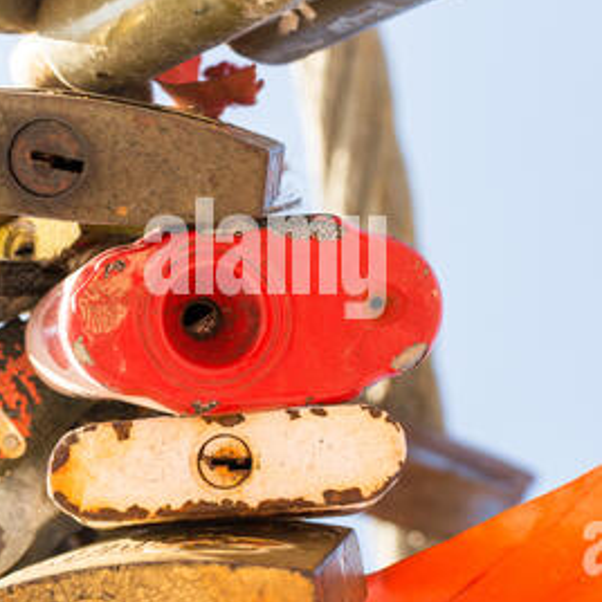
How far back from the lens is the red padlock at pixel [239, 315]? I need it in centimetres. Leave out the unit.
30.6
